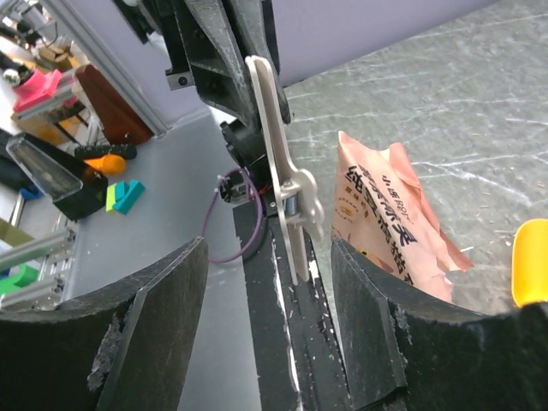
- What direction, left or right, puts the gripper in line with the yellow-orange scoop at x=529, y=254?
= right
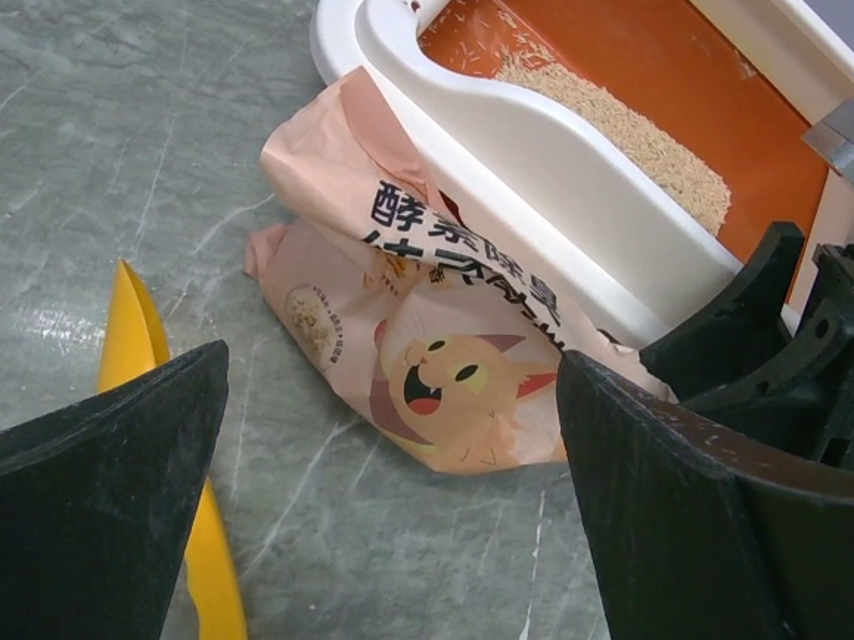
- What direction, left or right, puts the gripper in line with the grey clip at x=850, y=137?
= right
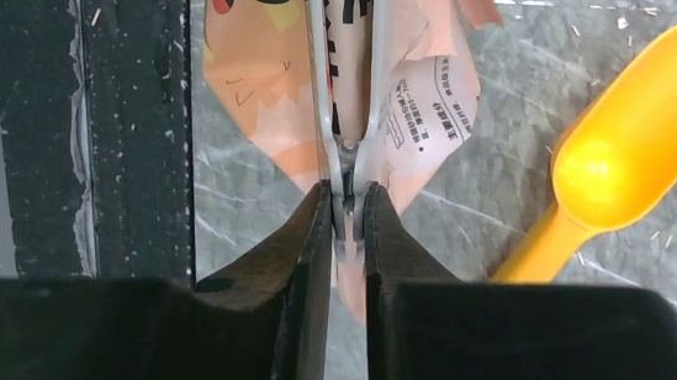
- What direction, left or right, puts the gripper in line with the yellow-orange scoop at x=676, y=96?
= right
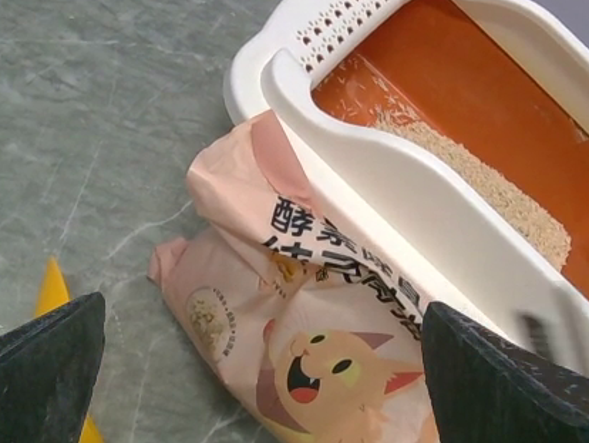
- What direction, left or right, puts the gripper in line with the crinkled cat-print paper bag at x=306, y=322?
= right
